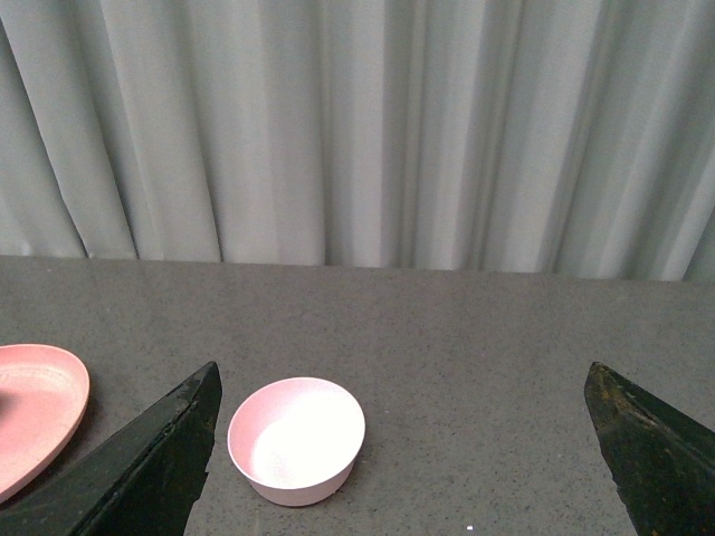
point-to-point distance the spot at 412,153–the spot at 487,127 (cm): 11.6
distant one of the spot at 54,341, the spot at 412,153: spot at 412,153
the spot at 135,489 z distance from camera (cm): 6.8
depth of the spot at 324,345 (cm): 56.9
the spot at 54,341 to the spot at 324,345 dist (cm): 35.3
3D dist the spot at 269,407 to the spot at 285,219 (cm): 34.1
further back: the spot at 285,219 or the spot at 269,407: spot at 285,219
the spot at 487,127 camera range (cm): 65.6
